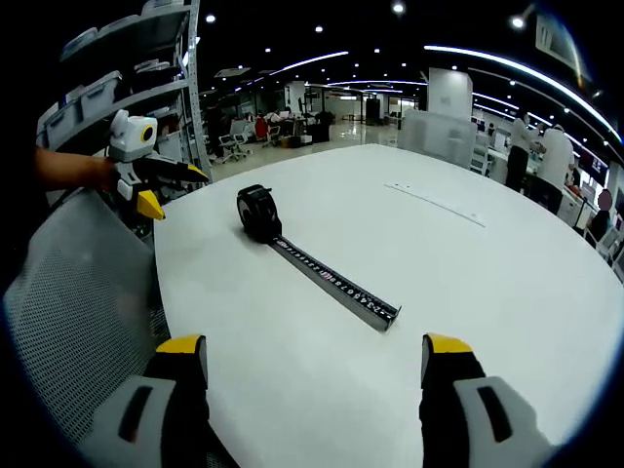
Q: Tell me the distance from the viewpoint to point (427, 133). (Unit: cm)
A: 94.1
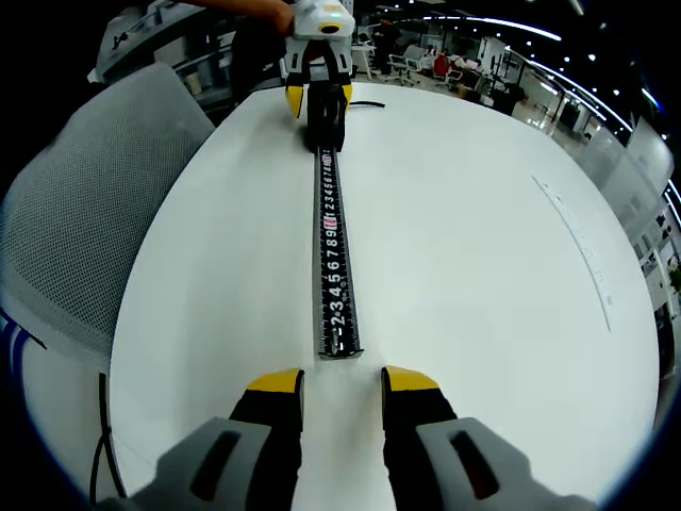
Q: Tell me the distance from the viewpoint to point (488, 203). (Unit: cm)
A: 22.1
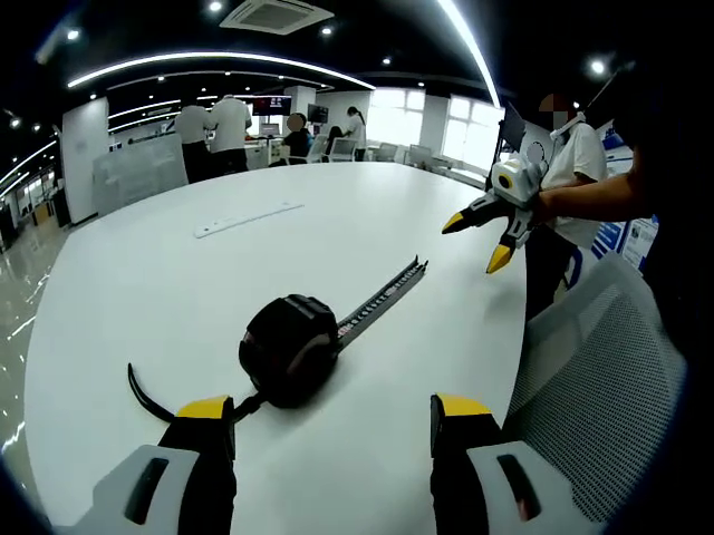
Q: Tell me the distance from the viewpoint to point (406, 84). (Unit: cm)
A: 432.3
